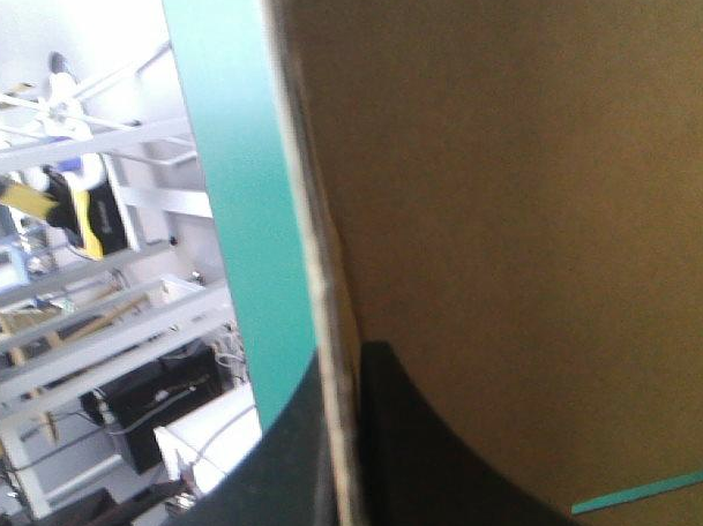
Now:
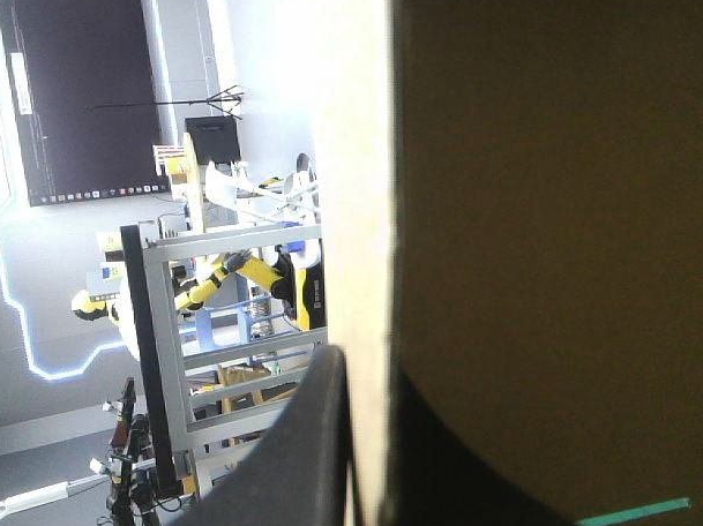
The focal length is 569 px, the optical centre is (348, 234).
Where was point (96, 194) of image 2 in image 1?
out of view
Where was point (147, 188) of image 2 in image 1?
out of view
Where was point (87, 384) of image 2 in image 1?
out of view
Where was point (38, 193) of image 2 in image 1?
out of view
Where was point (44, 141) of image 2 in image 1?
out of view
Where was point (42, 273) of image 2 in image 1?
out of view
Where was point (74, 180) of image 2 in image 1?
out of view
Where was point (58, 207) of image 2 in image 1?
out of view
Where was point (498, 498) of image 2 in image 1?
on the gripper
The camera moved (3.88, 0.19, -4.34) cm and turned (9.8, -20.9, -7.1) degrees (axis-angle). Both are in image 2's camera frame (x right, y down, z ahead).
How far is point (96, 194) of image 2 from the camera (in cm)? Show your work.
Match in image 1: out of view, so can't triangulate
Depth by eye ≈ 405.0 cm
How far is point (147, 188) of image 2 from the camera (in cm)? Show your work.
Match in image 1: out of view, so can't triangulate
Depth by eye ≈ 413.9 cm
